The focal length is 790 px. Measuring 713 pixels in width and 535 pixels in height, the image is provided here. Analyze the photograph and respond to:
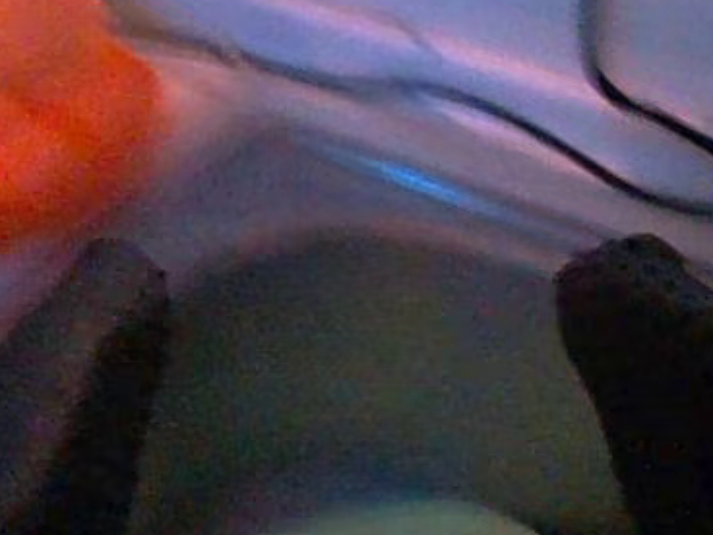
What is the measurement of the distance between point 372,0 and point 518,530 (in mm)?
273

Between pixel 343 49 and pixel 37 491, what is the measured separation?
1.208 feet

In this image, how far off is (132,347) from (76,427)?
17 millimetres

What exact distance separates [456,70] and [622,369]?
0.32 meters

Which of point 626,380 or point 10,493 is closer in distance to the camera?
point 10,493

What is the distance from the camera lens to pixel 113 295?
85 mm

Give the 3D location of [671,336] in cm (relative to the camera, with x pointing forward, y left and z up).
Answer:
(8.3, -3.3, -0.7)

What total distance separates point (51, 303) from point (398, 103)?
0.33m

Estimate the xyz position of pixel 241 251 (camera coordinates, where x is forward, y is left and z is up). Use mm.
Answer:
(289, 43, 6)

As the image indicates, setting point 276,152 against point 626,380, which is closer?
point 626,380

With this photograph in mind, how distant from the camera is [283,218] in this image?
1.013ft

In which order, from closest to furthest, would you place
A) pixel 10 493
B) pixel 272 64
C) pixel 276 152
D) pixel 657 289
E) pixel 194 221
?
1. pixel 10 493
2. pixel 657 289
3. pixel 194 221
4. pixel 276 152
5. pixel 272 64

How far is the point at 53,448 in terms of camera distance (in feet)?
0.21

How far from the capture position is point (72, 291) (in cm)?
8.4

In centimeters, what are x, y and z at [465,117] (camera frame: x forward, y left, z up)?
(39.7, -5.6, 7.6)

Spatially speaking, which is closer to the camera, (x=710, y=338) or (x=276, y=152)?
(x=710, y=338)

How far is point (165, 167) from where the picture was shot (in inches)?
12.16

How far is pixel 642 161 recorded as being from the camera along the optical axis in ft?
1.22

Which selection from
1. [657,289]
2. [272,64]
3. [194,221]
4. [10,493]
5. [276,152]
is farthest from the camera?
[272,64]

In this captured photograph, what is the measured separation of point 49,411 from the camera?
0.07 m

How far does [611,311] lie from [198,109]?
0.944 ft

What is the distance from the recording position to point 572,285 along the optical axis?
0.345 feet

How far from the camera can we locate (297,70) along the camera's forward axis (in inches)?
16.23
